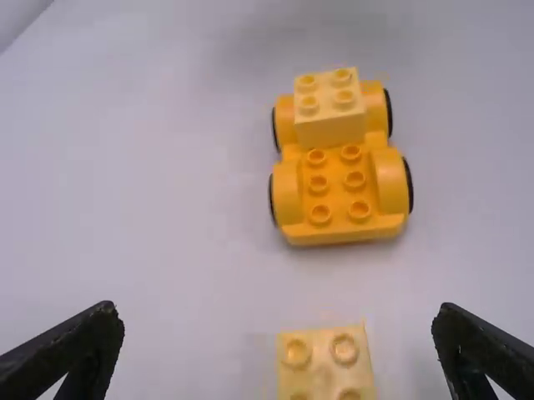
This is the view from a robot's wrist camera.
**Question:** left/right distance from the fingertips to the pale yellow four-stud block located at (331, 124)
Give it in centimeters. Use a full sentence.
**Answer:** The side-to-side move that centers the gripper on the pale yellow four-stud block located at (331, 124) is 2.6 centimeters to the right.

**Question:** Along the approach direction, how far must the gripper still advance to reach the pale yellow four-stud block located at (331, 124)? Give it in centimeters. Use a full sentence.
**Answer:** The remaining forward travel before the fingers are even with the pale yellow four-stud block located at (331, 124) is 7.9 centimeters.

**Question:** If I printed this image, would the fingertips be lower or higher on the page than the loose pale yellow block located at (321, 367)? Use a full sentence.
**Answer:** In the image, the fingertips appear higher than the loose pale yellow block located at (321, 367).

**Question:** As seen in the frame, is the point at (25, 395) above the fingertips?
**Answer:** No.

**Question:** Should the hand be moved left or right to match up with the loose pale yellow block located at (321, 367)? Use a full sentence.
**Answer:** Relative to the gripper, the loose pale yellow block located at (321, 367) is on the right.

